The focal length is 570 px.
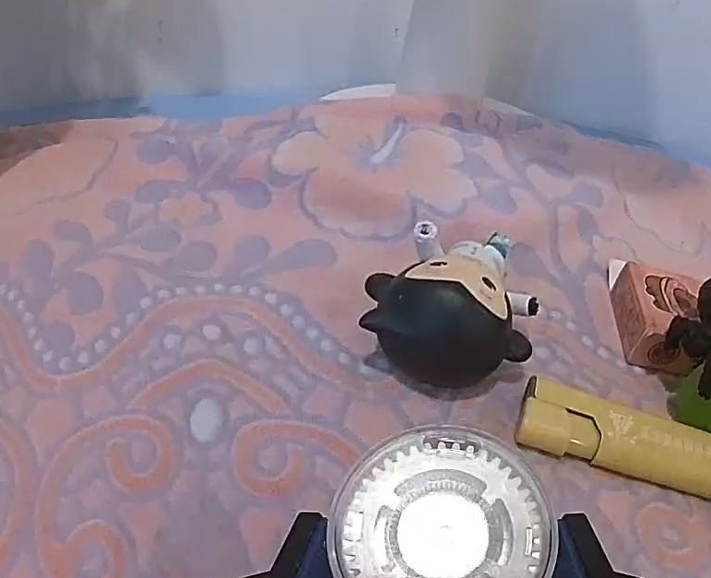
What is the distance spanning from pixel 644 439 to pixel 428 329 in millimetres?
72

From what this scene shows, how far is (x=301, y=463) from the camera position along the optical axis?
0.145 metres

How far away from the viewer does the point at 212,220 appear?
22.7 cm

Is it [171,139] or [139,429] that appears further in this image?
[171,139]

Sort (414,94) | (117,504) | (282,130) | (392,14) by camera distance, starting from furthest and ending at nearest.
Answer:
(392,14) → (414,94) → (282,130) → (117,504)

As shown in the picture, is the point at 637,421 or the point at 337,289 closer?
the point at 637,421

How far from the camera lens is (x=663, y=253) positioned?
245 millimetres

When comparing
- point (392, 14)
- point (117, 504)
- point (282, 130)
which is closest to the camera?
point (117, 504)

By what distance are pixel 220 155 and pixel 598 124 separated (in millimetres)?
288

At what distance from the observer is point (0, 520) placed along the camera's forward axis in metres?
0.121

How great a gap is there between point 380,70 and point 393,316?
0.261 meters

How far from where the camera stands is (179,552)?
0.122 metres

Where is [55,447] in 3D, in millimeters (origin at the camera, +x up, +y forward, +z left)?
(-41, 140, 86)

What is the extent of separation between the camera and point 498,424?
0.160 m

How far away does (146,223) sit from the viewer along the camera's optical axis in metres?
0.222

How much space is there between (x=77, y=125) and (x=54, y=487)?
0.701 ft

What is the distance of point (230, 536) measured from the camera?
0.127 metres

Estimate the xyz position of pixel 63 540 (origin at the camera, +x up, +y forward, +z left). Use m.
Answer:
(-0.059, 0.120, 0.077)

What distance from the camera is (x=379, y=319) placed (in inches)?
6.32

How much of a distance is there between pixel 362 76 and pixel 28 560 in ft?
1.118

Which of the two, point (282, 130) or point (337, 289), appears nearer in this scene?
point (337, 289)

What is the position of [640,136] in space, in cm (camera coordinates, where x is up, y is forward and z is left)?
(12.9, 39.9, -21.9)

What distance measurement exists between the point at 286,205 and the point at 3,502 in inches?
6.18
